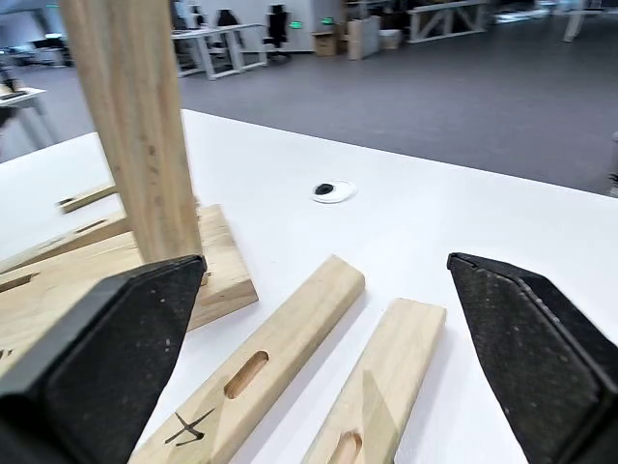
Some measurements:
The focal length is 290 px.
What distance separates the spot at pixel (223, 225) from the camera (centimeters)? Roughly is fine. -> 30 cm
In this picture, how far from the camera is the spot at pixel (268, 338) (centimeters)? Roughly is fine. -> 19 cm
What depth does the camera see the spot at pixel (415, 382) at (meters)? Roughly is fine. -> 0.16 m
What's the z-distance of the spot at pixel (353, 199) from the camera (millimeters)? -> 368 mm
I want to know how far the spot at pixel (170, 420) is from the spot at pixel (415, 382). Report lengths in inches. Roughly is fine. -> 5 in
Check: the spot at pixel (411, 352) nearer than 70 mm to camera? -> no
